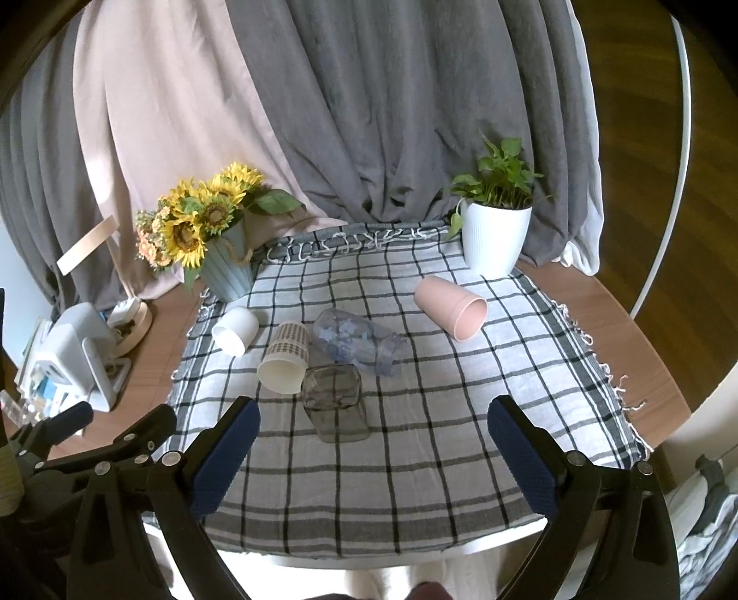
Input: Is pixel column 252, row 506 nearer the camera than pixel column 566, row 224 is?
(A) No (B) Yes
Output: (B) Yes
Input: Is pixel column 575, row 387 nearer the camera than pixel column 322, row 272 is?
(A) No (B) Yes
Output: (B) Yes
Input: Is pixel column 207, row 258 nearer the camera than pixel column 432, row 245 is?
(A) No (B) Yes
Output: (B) Yes
